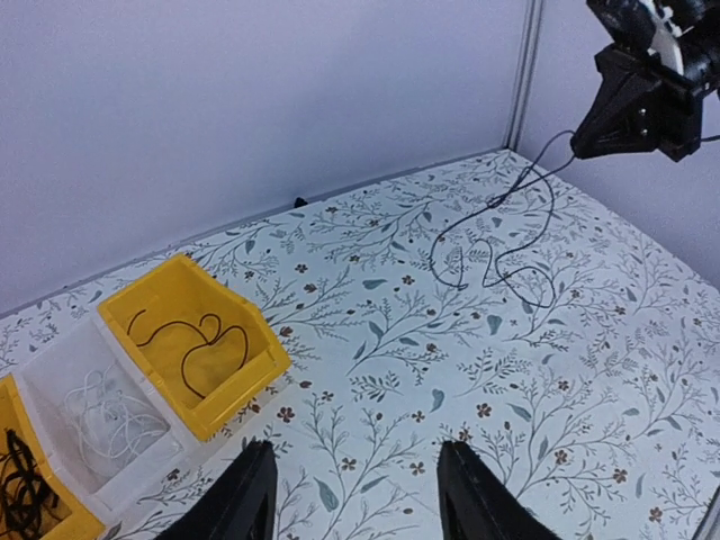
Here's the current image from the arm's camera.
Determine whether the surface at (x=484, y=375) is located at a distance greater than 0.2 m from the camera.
Yes

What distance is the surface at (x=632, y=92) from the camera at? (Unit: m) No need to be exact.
Depth: 0.21 m.

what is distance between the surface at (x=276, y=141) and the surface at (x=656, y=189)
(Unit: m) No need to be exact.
Best guess: 0.72 m.

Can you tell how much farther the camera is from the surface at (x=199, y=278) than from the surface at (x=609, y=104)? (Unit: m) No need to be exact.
0.15 m, approximately.

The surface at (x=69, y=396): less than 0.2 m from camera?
No

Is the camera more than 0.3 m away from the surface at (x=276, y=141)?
Yes

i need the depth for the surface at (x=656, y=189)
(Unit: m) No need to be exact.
0.59 m from the camera.

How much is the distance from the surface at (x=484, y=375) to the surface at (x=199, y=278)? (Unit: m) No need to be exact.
I'd say 0.32 m.

